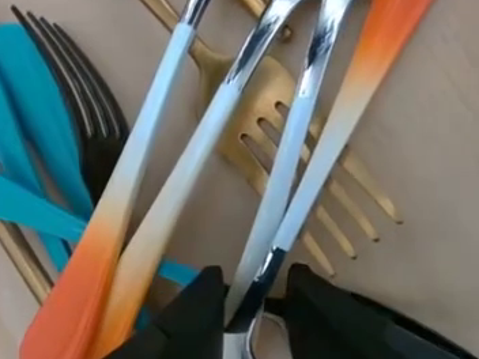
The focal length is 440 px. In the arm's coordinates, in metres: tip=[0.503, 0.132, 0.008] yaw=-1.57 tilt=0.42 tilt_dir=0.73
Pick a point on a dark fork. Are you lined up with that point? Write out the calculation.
Dark fork: at (79, 89)
Where the gripper would land: (260, 280)
Error right in the image ≈ -0.050 m
Error up in the image ≈ 0.050 m
Image right, in the arm's axes = (cos(yaw), sin(yaw)) = (cos(-1.57), sin(-1.57)) = (0.001, -1.000)
Image up, in the arm's axes = (-sin(yaw), cos(yaw)) = (1.000, 0.001)
Move = error right × image right + error up × image up = -0.050 × (0.001, -1.000) + 0.050 × (1.000, 0.001) = (0.050, 0.050) m
Target = tip + move = (0.503, 0.132) + (0.050, 0.050) = (0.553, 0.182) m
Distance to move = √(0.050² + 0.050²) = 0.071 m
Lined up (within 0.02 m)? 0.071 ≥ 0.02, so no
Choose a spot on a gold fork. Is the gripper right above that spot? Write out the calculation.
Gold fork: at (267, 93)
Where the gripper would land: (260, 280)
Error right in the image ≈ 0.000 m
Error up in the image ≈ 0.048 m
Image right, in the arm's axes = (cos(yaw), sin(yaw)) = (cos(-1.57), sin(-1.57)) = (0.001, -1.000)
Image up, in the arm's axes = (-sin(yaw), cos(yaw)) = (1.000, 0.001)
Move = error right × image right + error up × image up = 0.000 × (0.001, -1.000) + 0.048 × (1.000, 0.001) = (0.048, 0.000) m
Target = tip + move = (0.503, 0.132) + (0.048, 0.000) = (0.551, 0.132) m
Distance to move = √(0.048² + 0.000²) = 0.048 m
Lined up (within 0.02 m)? 0.048 ≥ 0.02, so no
